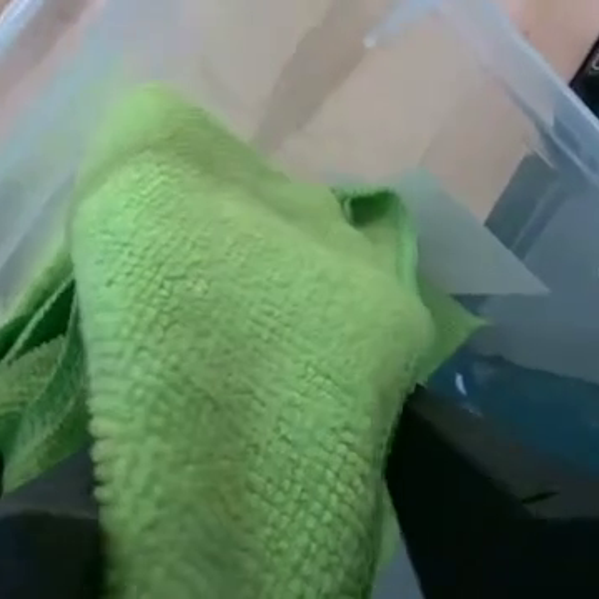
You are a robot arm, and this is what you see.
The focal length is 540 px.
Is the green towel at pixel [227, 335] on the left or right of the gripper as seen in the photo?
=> left
